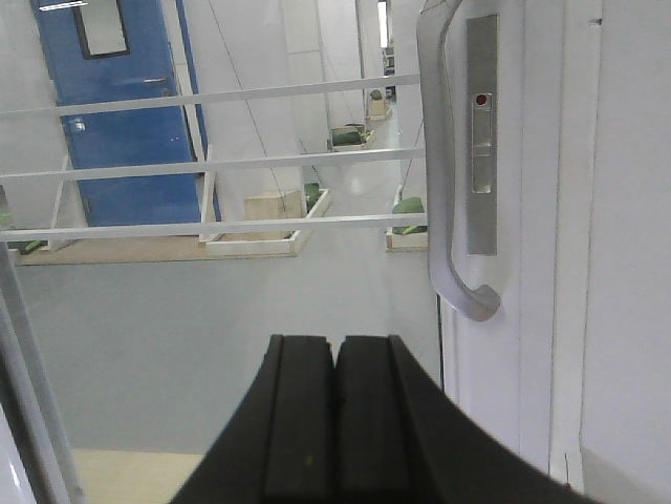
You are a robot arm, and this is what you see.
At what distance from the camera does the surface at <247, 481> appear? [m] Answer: 0.072
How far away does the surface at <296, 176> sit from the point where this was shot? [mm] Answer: 524
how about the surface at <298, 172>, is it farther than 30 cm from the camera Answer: Yes.
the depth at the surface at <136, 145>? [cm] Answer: 56.0
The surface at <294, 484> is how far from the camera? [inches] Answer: 2.8
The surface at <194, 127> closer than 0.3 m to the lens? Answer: No.
